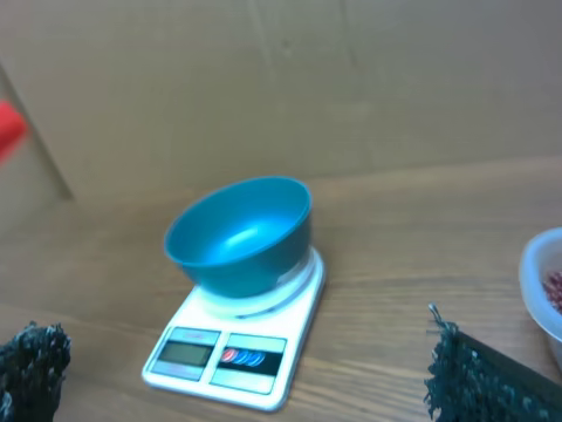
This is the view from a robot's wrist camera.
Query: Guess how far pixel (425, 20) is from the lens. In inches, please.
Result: 19.9
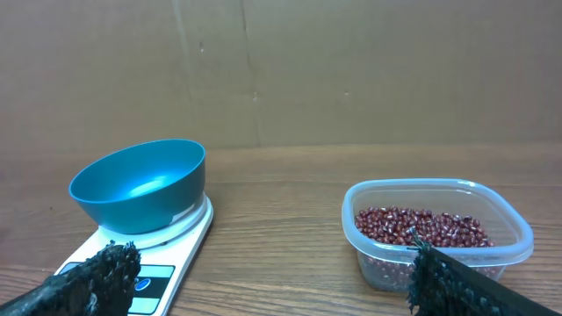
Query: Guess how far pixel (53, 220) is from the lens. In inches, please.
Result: 18.2
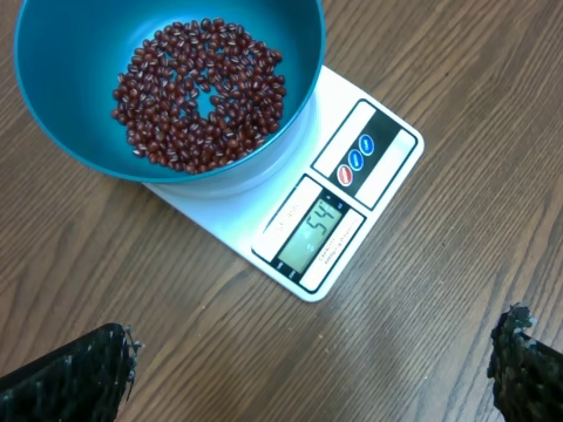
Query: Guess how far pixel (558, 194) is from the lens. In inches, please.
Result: 11.0
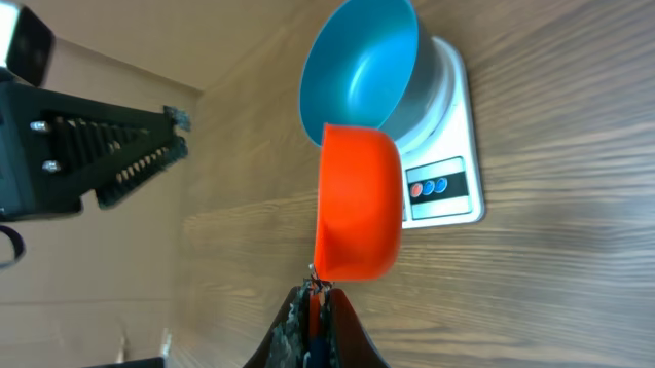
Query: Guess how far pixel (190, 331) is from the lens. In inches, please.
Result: 31.0
